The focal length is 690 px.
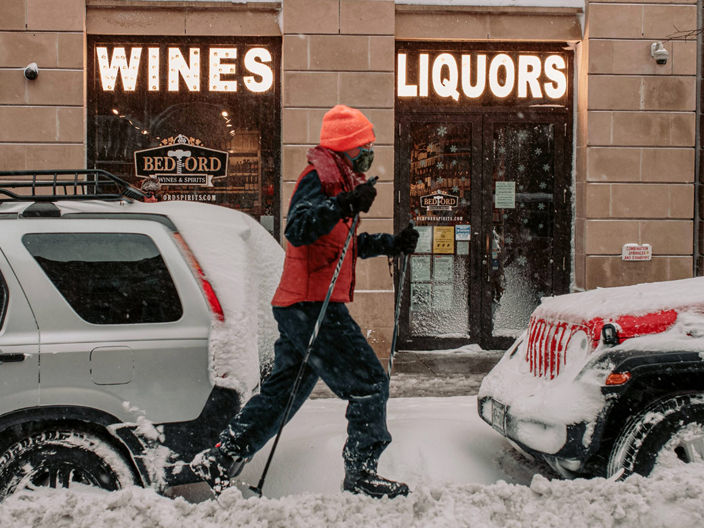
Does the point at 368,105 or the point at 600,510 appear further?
the point at 368,105

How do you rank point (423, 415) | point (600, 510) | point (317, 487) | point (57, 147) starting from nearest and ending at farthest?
1. point (600, 510)
2. point (317, 487)
3. point (423, 415)
4. point (57, 147)

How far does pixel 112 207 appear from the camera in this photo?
3.42 metres

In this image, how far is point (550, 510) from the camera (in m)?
3.14

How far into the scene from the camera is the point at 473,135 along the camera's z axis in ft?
27.9

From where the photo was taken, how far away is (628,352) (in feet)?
10.9

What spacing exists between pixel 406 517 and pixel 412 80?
6.39 meters

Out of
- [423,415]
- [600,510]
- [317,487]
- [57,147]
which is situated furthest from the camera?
[57,147]

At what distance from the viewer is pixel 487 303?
8.54 m

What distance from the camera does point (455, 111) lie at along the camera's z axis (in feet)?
27.9

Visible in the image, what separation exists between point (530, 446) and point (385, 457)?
0.89m

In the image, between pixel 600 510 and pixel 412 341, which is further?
pixel 412 341

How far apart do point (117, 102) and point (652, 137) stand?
253 inches

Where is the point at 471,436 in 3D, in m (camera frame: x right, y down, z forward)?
(0.76, 1.10, 4.45)

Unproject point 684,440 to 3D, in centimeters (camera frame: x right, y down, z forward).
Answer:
(155, 82, 326)

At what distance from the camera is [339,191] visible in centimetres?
354

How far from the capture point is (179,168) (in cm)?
825

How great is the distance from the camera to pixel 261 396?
340 centimetres

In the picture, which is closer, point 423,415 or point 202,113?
point 423,415

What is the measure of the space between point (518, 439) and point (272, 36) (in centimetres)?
614

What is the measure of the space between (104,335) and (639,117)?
23.6ft

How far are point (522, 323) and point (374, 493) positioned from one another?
5.67m

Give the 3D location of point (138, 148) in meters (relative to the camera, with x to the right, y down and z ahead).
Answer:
(-2.56, -1.38, 8.23)
